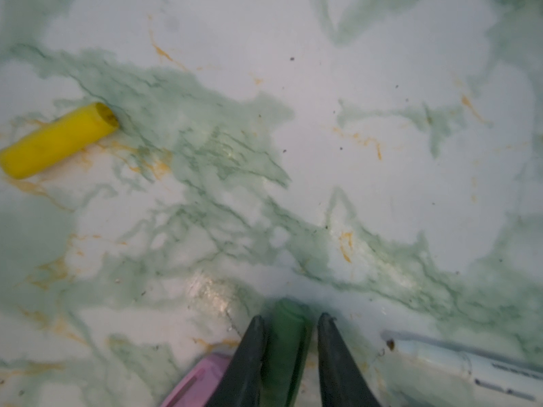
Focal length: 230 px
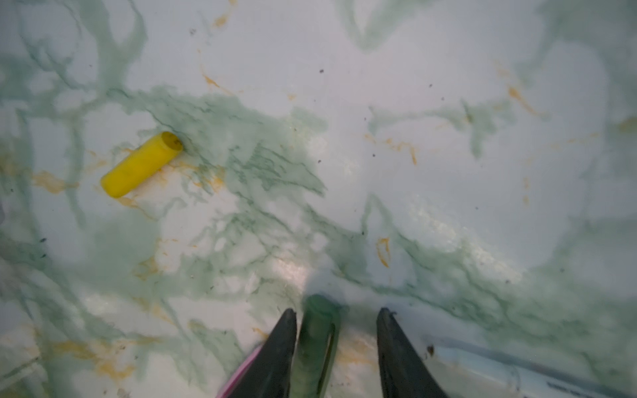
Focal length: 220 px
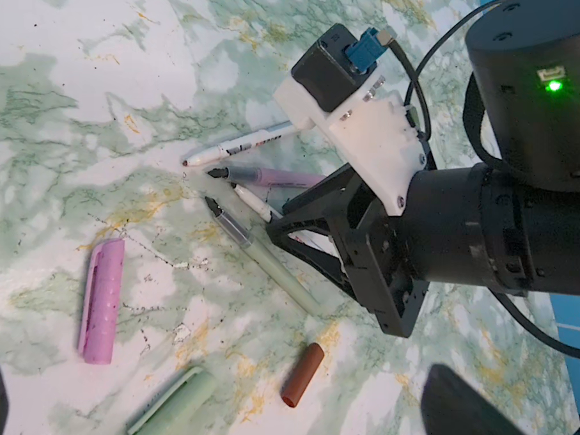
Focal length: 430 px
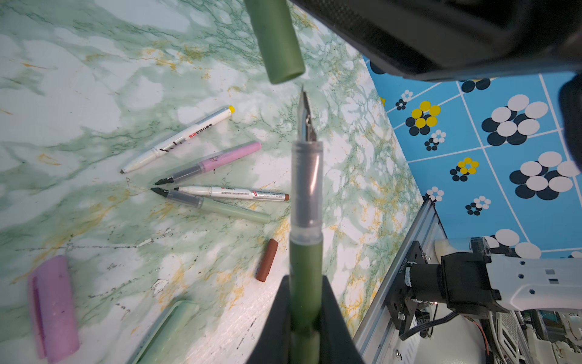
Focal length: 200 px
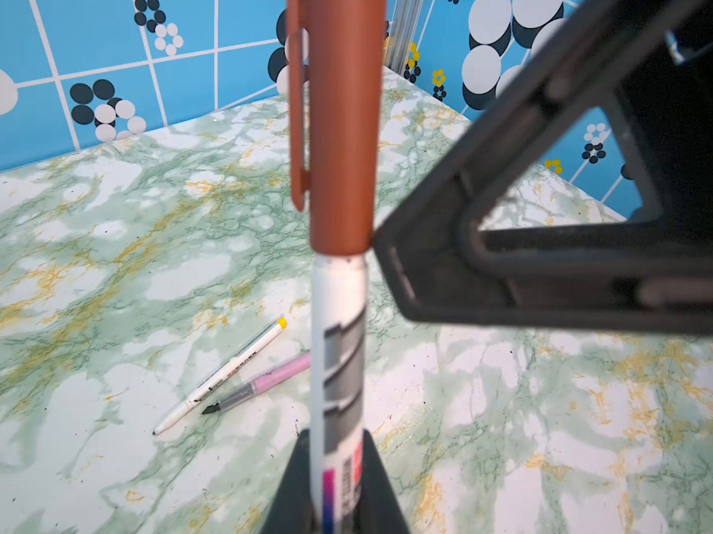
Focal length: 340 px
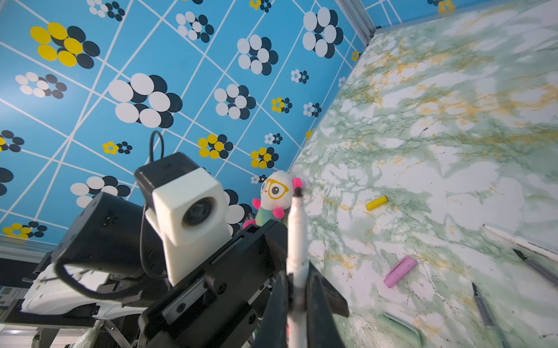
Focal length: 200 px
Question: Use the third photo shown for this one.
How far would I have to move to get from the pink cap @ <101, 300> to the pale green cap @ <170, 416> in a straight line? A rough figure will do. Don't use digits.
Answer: Seven centimetres

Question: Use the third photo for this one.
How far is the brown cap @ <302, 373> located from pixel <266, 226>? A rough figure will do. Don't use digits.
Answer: Nine centimetres

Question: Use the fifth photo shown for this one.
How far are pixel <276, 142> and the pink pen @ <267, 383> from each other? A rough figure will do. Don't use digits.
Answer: Thirty-four centimetres

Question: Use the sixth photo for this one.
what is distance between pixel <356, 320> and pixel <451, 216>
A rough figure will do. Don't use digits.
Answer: Twenty-one centimetres

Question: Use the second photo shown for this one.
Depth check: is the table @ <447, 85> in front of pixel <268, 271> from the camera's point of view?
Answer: Yes

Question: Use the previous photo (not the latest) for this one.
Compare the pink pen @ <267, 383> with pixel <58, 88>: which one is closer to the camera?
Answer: The pink pen @ <267, 383>

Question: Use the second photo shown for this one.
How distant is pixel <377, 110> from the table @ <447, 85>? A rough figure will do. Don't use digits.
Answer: Three centimetres

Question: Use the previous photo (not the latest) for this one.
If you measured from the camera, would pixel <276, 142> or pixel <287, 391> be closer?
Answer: Pixel <287, 391>

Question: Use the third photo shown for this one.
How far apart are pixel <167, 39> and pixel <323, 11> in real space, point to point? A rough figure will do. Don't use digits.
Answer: Twenty centimetres

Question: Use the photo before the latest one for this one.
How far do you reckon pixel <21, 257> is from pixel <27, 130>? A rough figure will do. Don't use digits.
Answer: Eighteen centimetres

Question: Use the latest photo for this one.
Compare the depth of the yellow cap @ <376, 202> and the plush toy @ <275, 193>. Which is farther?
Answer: The plush toy

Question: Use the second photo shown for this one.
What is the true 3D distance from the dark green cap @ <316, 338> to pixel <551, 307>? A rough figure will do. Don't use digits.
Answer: Nine centimetres

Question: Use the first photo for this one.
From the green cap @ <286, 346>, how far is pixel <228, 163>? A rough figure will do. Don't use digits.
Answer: Seven centimetres

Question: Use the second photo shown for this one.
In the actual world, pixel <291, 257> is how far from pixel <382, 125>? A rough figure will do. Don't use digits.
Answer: Seven centimetres

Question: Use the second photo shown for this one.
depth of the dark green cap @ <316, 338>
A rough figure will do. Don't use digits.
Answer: Ten centimetres

